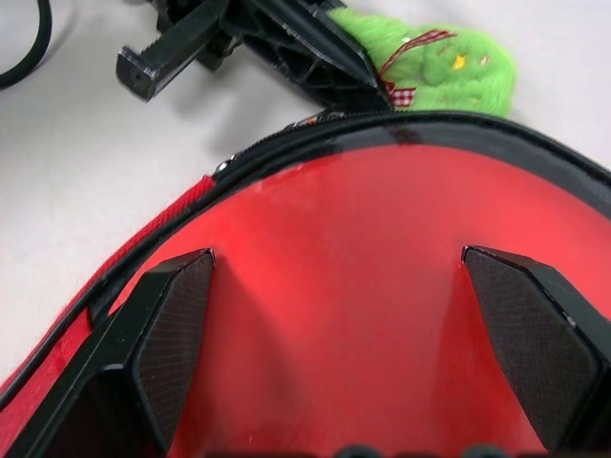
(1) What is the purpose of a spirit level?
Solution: A spirit level is used to check whether a surface is truly horizontal or vertical.
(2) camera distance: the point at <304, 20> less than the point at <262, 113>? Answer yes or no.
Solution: yes
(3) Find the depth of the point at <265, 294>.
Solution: about 10.2 centimetres
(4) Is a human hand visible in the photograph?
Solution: No, none is visible.
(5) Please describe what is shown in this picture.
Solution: A red item with a curved black edge lies on a pale surface between two dark gripper fingers, with a fuzzy green object and a black plastic object beyond it.
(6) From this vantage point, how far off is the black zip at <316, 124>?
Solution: about 13.1 centimetres
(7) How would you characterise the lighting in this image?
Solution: The scene is brightly lit, with soft shadows and reflections on the shiny surface.
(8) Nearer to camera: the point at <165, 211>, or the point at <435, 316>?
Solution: the point at <435, 316>
